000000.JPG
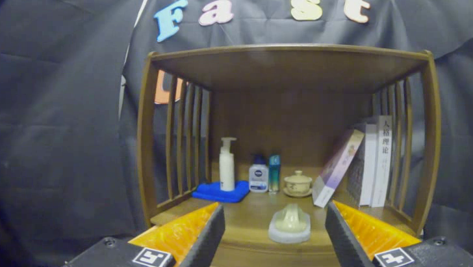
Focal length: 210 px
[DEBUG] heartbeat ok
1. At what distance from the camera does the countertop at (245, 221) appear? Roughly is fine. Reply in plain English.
In this image, the depth of the countertop at (245, 221) is roughly 40 centimetres.
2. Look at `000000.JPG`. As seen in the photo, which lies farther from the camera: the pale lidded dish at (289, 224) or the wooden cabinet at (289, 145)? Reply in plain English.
When the pale lidded dish at (289, 224) and the wooden cabinet at (289, 145) are compared by camera distance, the farther is the wooden cabinet.
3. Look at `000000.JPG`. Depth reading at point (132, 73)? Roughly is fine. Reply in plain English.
The camera is separated from point (132, 73) by 108 centimetres.
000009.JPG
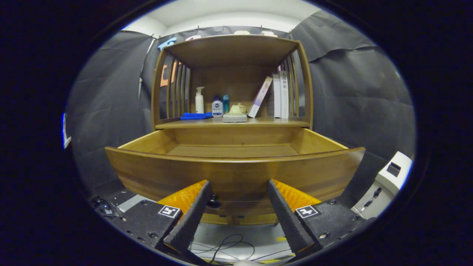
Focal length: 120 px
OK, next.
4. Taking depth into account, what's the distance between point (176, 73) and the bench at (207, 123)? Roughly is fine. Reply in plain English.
The segment joining point (176, 73) and the bench at (207, 123) has a length of 35 centimetres.
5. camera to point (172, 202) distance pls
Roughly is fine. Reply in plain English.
Point (172, 202) has a depth from the camera of 8 centimetres.
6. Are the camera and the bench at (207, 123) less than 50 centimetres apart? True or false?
true
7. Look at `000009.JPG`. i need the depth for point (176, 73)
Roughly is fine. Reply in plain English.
The depth of point (176, 73) is 41 centimetres.
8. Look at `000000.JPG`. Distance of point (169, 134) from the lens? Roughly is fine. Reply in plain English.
Seen from the camera, point (169, 134) lies at a depth of 45 centimetres.
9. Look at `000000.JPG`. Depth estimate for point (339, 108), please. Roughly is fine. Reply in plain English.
Along the camera's viewing axis, point (339, 108) is 54 centimetres out.
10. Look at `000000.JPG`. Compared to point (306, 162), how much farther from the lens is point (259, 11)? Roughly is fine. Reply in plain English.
The depth of point (259, 11) minus the depth of point (306, 162) comes out to 41 centimetres.
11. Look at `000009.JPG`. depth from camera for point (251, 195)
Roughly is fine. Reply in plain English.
Along the camera's viewing axis, point (251, 195) is 15 centimetres out.
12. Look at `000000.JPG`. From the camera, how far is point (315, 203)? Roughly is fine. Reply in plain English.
The distance between the lens and point (315, 203) is 44 centimetres.
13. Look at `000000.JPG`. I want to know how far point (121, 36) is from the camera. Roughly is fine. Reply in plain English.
In camera coordinates, point (121, 36) has a depth of 100 centimetres.
